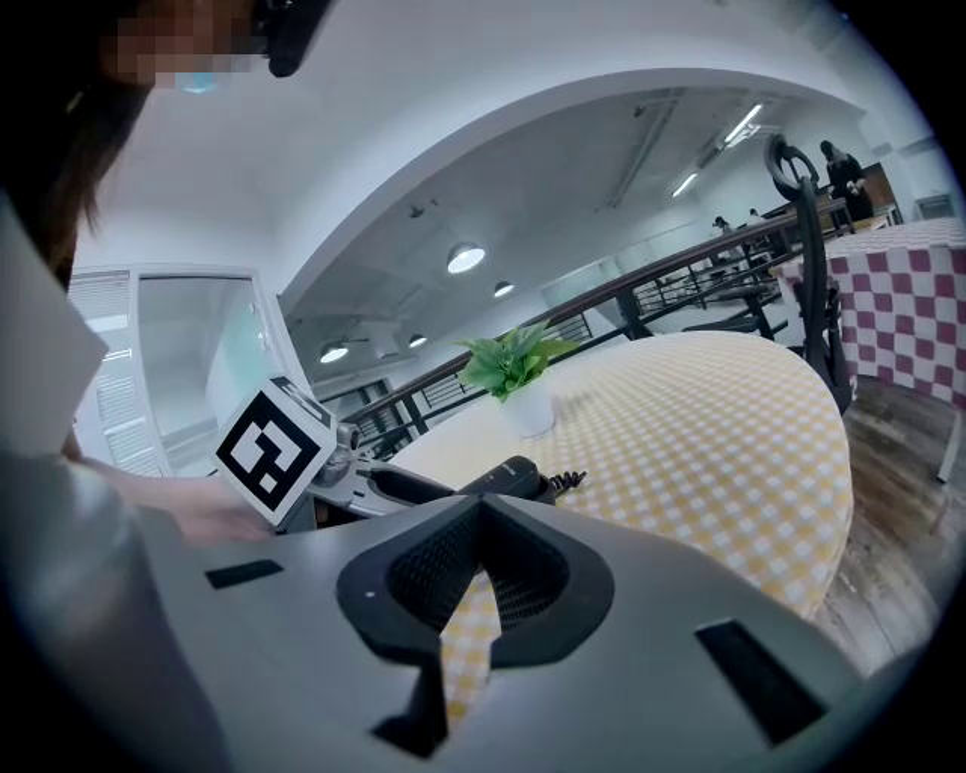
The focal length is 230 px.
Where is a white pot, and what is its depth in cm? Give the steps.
Position in the image: (529, 409)
Opposite edges: (509, 422), (551, 400)
Span in pixels = √((551 − 509)² + (422 − 400)²) = 47 px
Physical span ≈ 8.2 cm
Distance from the camera = focal length × physical span ÷ span in pixels = 230 × 8.2 ÷ 47 = 40.1 cm
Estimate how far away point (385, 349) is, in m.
4.772
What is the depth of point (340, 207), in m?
1.129
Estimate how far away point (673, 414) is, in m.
0.241
